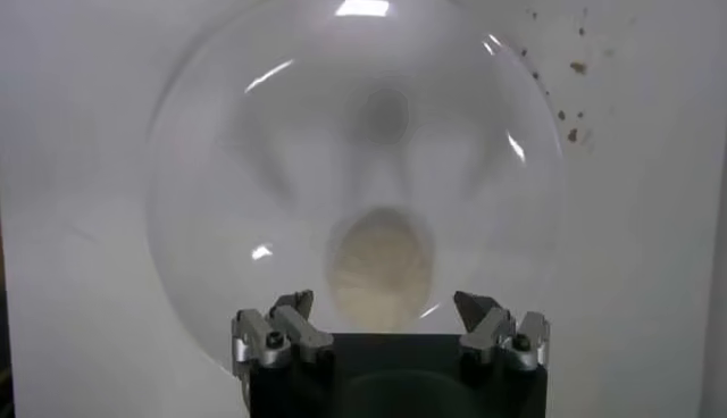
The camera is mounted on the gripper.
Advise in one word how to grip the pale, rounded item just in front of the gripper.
Gently
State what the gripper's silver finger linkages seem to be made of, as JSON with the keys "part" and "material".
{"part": "finger linkages", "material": "metal"}
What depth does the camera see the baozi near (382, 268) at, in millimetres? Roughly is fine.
about 303 mm
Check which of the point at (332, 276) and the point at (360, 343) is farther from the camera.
the point at (332, 276)
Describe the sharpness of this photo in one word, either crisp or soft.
Soft
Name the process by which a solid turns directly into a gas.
Sublimation
